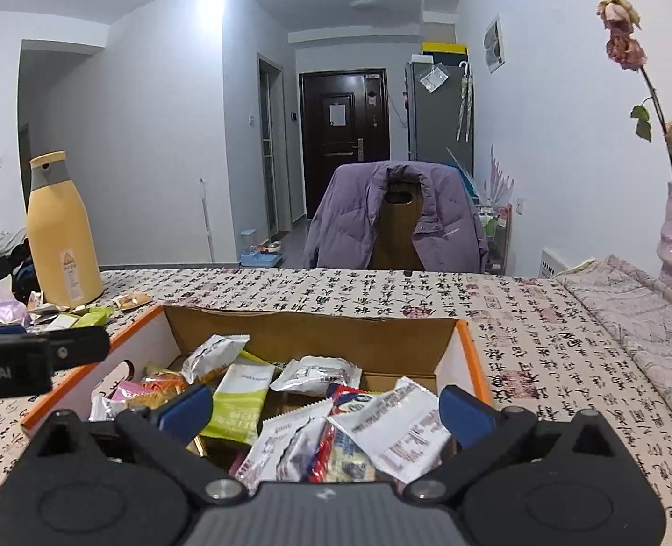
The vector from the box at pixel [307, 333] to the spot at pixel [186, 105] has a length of 2793 millimetres.
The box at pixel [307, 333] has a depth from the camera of 337 millimetres.
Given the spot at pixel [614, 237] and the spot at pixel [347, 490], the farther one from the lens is the spot at pixel [614, 237].
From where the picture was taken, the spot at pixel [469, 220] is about 1087 millimetres away.
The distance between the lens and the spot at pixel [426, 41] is 2970 millimetres.
